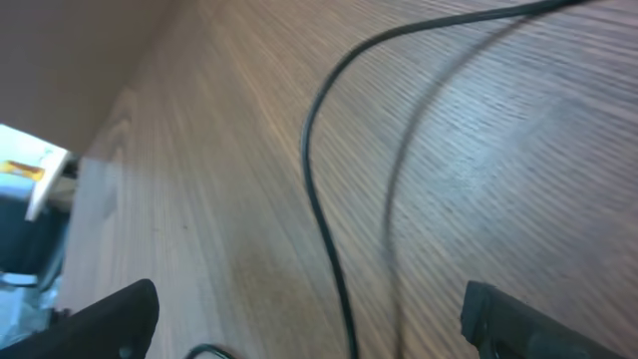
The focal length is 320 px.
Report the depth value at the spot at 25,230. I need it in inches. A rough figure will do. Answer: 80 inches
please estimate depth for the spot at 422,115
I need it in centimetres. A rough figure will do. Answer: 14 centimetres
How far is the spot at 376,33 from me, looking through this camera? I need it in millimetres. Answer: 177 millimetres
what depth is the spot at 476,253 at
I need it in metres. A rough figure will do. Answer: 0.11 metres
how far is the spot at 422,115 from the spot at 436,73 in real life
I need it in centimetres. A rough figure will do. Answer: 2 centimetres
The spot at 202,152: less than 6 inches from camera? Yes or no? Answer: No
